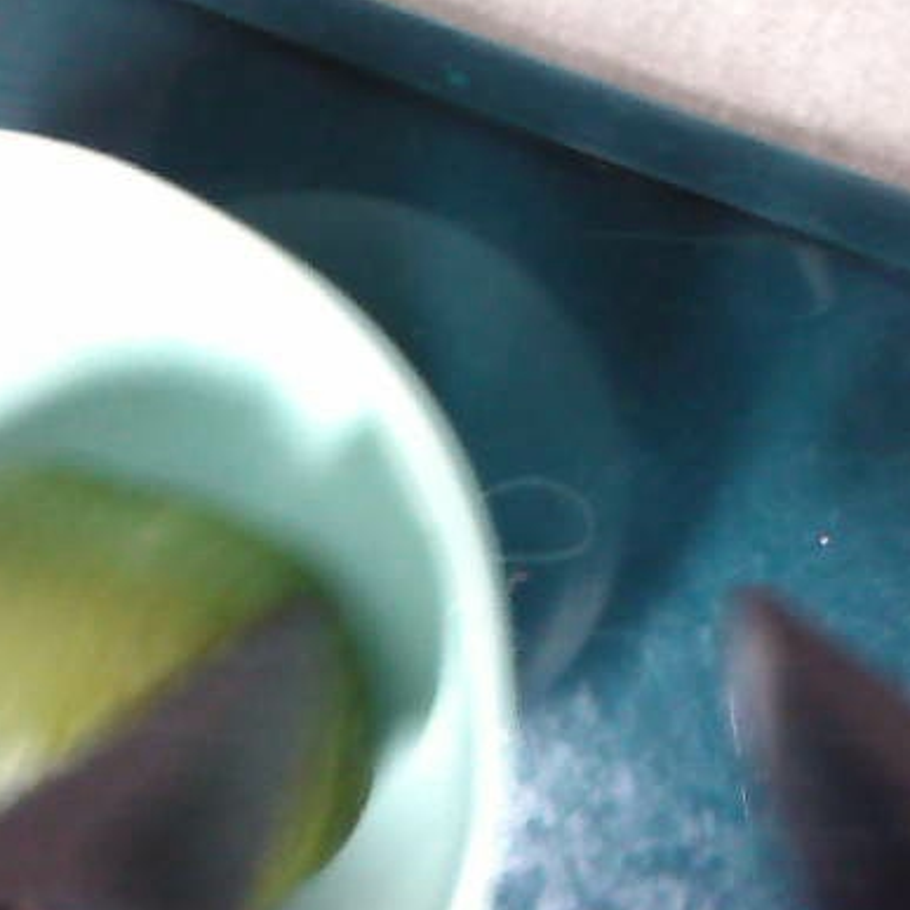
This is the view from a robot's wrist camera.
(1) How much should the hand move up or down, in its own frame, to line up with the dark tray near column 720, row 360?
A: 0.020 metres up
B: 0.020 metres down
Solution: A
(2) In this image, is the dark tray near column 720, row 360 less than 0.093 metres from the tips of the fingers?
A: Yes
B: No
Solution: A
